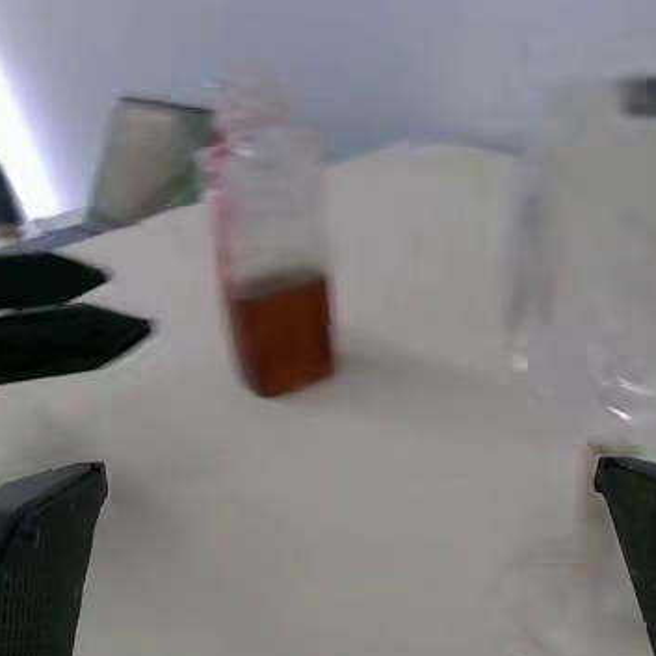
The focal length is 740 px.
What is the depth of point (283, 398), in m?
0.40
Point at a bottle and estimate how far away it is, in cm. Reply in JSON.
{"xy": [262, 164], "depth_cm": 34.7}
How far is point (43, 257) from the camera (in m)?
0.34
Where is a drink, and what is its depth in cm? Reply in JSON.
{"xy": [279, 313], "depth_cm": 38.3}
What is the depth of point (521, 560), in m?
0.28
